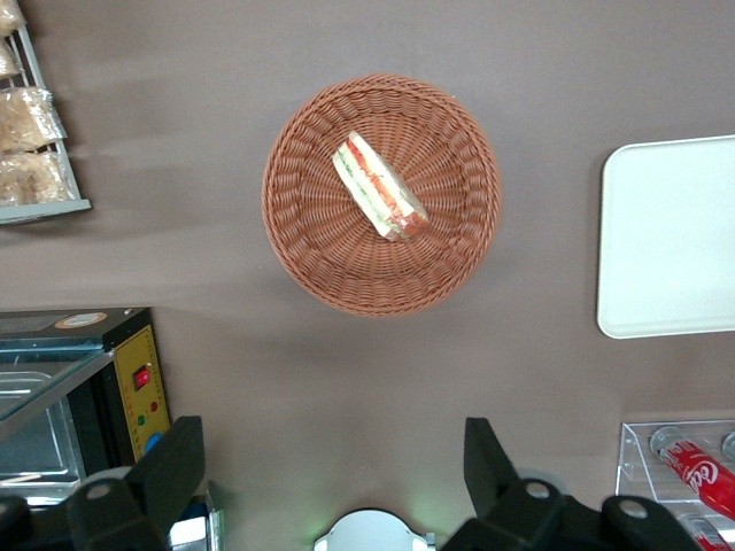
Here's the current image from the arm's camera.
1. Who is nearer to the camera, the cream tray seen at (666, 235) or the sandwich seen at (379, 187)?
sandwich
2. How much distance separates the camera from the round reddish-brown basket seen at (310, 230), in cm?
60.3
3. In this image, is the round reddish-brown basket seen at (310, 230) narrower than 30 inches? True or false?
True.
